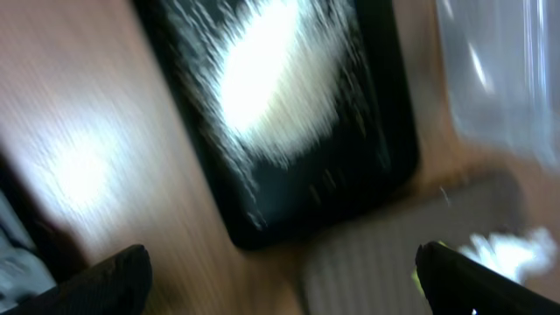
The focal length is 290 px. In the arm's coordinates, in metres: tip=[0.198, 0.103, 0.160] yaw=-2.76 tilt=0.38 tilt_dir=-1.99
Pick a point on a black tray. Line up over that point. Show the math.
Black tray: at (300, 202)
Going straight down, the gripper lands at: (229, 159)
Error right in the picture ≈ 0.069 m
Error up in the picture ≈ -0.046 m
Picture right, in the arm's axes = (cos(yaw), sin(yaw)) = (cos(-2.76), sin(-2.76)) = (-0.928, -0.372)
Picture up, in the arm's axes = (-sin(yaw), cos(yaw)) = (0.372, -0.928)
Move = error right * picture right + error up * picture up = 0.069 * (-0.928, -0.372) + (-0.046) * (0.372, -0.928) = (-0.081, 0.017) m
Target = tip + move = (0.198, 0.103) + (-0.081, 0.017) = (0.117, 0.120) m
Distance to move = sqrt((-0.081)^2 + 0.017^2) = 0.083 m
Already lined up (within 0.02 m)? 0.083 >= 0.02, so no
